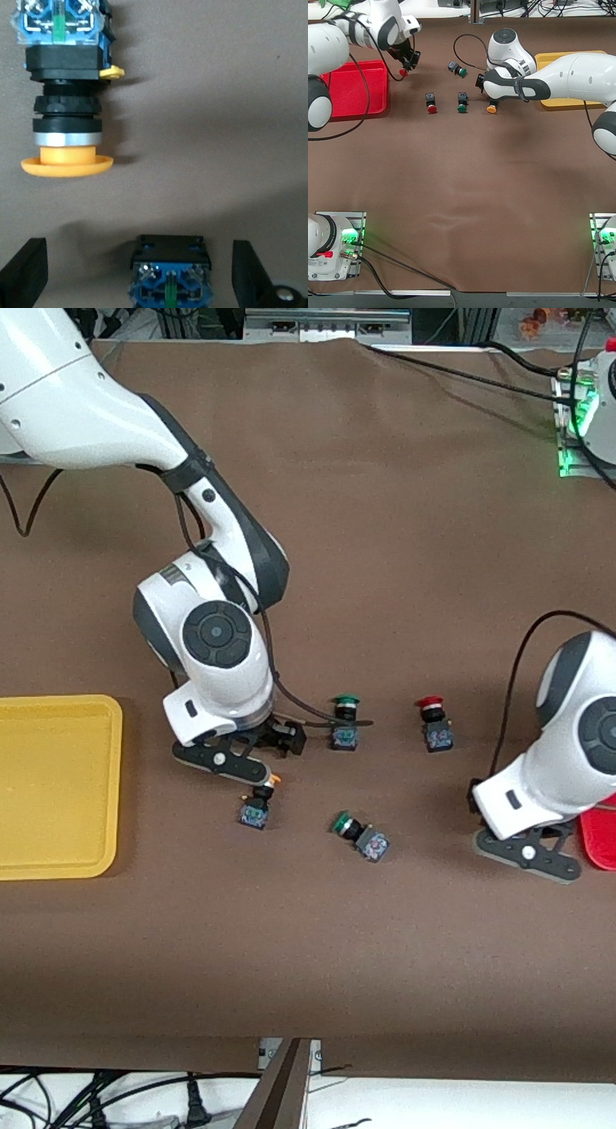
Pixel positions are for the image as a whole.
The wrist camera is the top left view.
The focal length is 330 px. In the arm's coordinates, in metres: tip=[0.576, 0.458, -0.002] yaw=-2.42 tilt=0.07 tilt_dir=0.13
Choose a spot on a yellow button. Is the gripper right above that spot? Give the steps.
Yellow button: at (169, 284)
Where the gripper would land: (143, 247)
Gap right in the picture ≈ 0.014 m
Gap up in the picture ≈ -0.005 m
Picture right, in the arm's axes = (cos(yaw), sin(yaw)) = (cos(-2.42), sin(-2.42)) = (-0.751, -0.661)
Picture up, in the arm's axes = (-sin(yaw), cos(yaw)) = (0.661, -0.751)
Move = gap right × picture right + gap up × picture up = 0.014 × (-0.751, -0.661) + (-0.005) × (0.661, -0.751) = (-0.014, -0.005) m
Target = tip + move = (0.576, 0.458) + (-0.014, -0.005) = (0.562, 0.453) m
Distance to move = √((-0.014)² + (-0.005)²) = 0.015 m
Lined up (within 0.02 m)? 0.015 < 0.02, so yes
